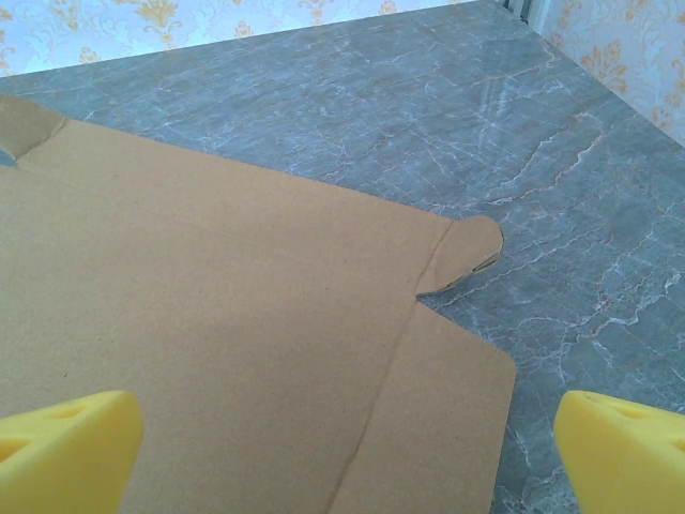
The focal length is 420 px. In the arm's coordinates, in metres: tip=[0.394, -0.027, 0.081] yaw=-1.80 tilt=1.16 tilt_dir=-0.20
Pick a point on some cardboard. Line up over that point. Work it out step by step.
Cardboard: pixel (239, 293)
Where the gripper would land: (362, 480)
Error right in the picture ≈ -0.056 m
Error up in the picture ≈ 0.079 m
Picture right, in the arm's axes = (cos(yaw), sin(yaw)) = (cos(-1.80), sin(-1.80)) = (-0.227, -0.974)
Picture up, in the arm's axes = (-sin(yaw), cos(yaw)) = (0.974, -0.227)
Move = error right × picture right + error up × picture up = -0.056 × (-0.227, -0.974) + 0.079 × (0.974, -0.227) = (0.090, 0.037) m
New position = tip + move = (0.394, -0.027) + (0.090, 0.037) = (0.484, 0.010) m
Distance to move = √(0.090² + 0.037²) = 0.097 m
Lined up before moving (within 0.02 m)? 0.097 ≥ 0.02, so no
